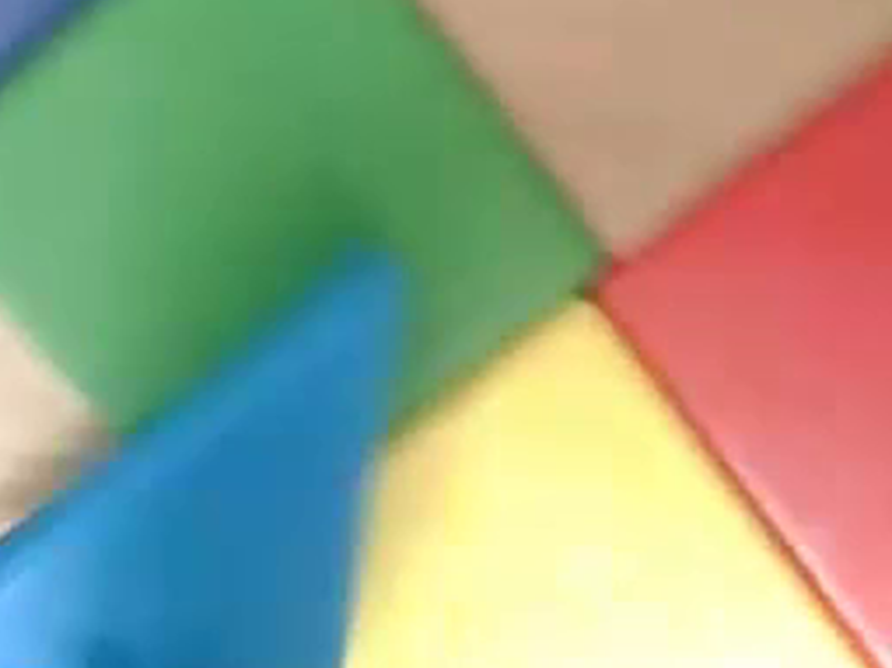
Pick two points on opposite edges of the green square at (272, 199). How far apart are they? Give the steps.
Real size ≈ 3.6 cm
Opposite edges: (67, 378), (452, 43)
Size in pixels = √((452 − 67)² + (378 − 43)²) = 510 px
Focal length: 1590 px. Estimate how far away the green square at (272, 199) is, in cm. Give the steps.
Depth = focal length × real size / size in pixels = 1590 × 3.6 / 510 = 11.2 cm
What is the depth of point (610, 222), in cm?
11.5
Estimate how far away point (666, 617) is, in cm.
12.6
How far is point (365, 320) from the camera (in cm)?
10.7
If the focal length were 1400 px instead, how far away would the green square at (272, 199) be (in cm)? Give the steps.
Depth = focal length × real size / size in pixels = 1400 × 3.6 / 510 = 9.9 cm
